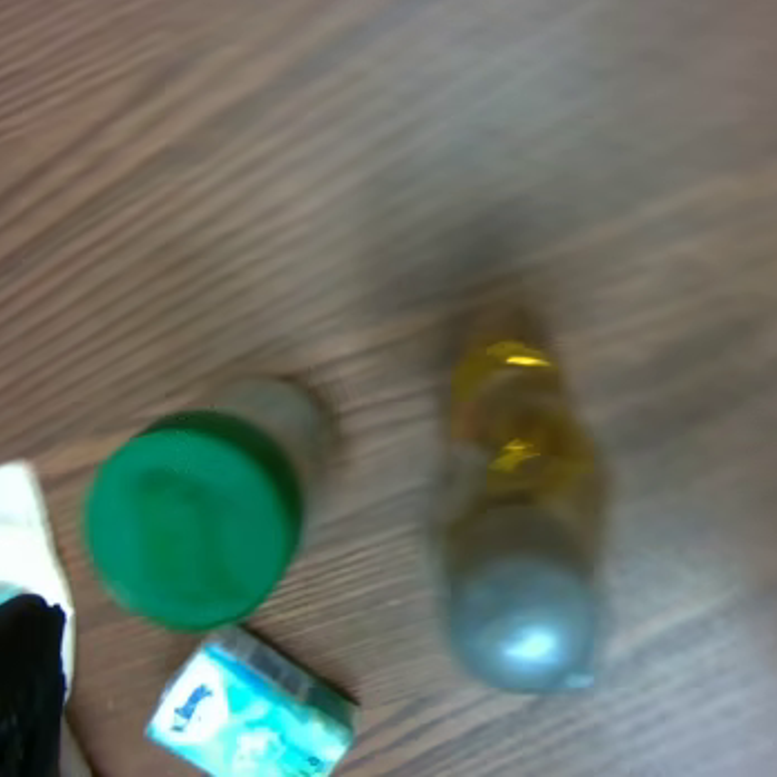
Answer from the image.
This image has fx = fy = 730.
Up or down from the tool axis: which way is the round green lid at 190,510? Down.
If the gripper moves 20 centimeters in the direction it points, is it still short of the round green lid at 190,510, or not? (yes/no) No.
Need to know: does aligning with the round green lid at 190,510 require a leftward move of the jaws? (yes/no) Yes.
